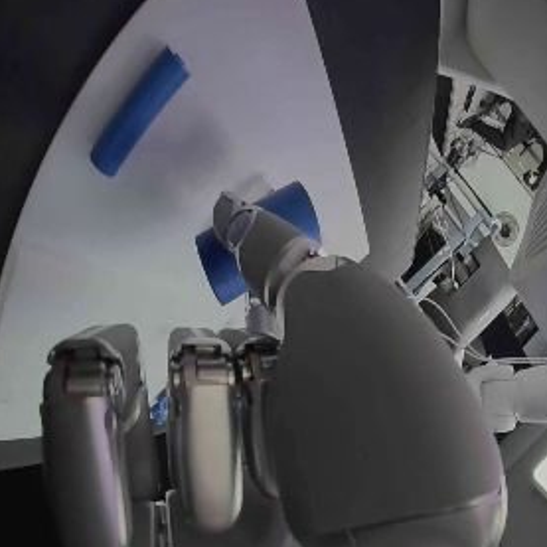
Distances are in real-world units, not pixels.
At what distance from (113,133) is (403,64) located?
200 mm

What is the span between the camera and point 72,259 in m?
0.130

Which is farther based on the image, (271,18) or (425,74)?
(425,74)

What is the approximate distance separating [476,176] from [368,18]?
2.871 m

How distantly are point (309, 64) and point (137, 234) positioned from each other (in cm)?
12.7

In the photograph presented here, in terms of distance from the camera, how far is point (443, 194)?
1.384 metres

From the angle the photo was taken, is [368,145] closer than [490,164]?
Yes

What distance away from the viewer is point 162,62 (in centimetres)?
9.0

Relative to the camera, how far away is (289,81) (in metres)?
0.138

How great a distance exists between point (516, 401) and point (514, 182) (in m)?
2.471

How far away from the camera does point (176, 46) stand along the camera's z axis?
9.7cm

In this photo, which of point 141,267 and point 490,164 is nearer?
point 141,267

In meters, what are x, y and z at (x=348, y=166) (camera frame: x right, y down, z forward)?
(0.065, -0.077, 0.223)

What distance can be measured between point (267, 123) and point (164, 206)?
7.1 cm

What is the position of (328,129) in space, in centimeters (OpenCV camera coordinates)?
(3.8, -8.4, 18.0)

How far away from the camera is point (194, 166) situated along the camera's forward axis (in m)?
0.143

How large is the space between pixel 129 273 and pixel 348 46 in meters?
0.180

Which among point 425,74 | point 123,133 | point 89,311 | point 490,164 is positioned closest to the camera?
point 123,133

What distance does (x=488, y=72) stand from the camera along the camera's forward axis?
9.09 inches

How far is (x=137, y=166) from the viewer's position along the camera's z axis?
123mm

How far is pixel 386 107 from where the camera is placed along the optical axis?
0.195m

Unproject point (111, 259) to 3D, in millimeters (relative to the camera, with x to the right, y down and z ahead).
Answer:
(-100, -8, 148)

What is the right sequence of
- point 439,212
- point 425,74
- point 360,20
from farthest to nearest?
point 439,212 > point 425,74 > point 360,20
